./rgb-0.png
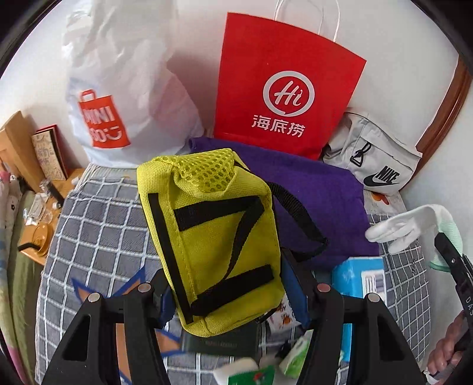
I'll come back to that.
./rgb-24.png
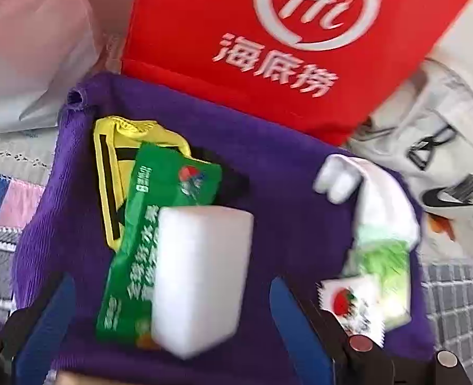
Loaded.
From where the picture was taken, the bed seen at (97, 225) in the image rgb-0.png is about 0.23 meters away.
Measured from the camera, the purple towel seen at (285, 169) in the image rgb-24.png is 0.30 meters away.
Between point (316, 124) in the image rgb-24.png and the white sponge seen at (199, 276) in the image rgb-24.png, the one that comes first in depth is the white sponge seen at (199, 276) in the image rgb-24.png.
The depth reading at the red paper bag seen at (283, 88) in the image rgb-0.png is 0.23 meters.
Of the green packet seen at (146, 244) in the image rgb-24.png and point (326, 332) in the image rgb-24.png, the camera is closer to point (326, 332) in the image rgb-24.png.
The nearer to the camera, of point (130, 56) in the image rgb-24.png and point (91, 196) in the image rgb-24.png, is point (91, 196) in the image rgb-24.png.
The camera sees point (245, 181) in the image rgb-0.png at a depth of 0.09 meters.
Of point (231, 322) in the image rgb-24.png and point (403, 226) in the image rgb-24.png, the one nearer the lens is point (231, 322) in the image rgb-24.png.
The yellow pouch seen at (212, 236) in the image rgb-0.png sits 0.09 meters from the camera.
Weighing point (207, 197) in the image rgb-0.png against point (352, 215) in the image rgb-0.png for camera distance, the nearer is point (207, 197) in the image rgb-0.png.
